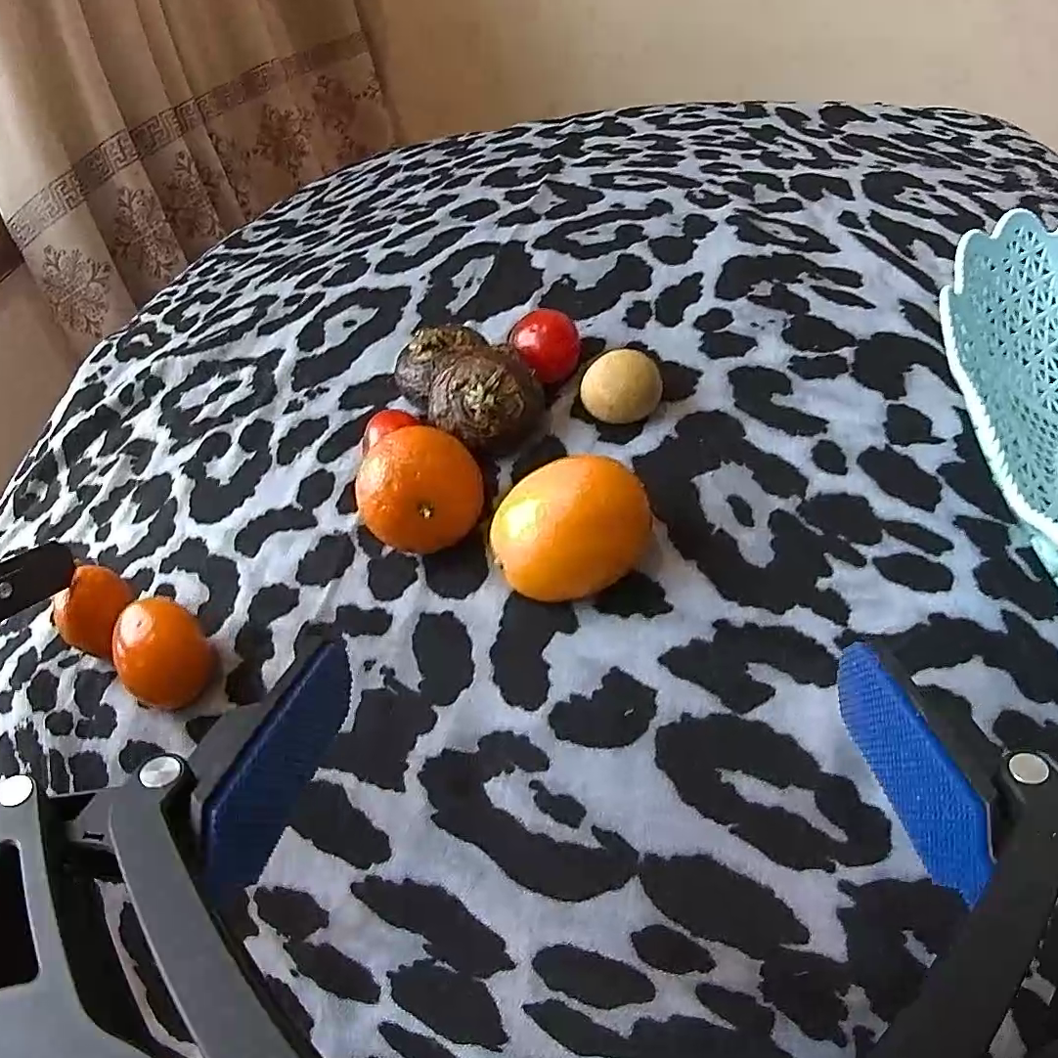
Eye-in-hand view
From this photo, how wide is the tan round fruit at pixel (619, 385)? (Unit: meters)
0.029 m wide.
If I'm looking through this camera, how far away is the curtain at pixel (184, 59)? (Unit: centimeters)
That's 57.4 cm.
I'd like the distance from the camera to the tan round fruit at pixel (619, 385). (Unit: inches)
Roughly 7.9 in.
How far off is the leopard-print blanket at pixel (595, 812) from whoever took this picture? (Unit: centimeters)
Its depth is about 12.7 cm.
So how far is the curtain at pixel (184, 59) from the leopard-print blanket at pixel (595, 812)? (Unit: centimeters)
The distance is about 101.9 cm.
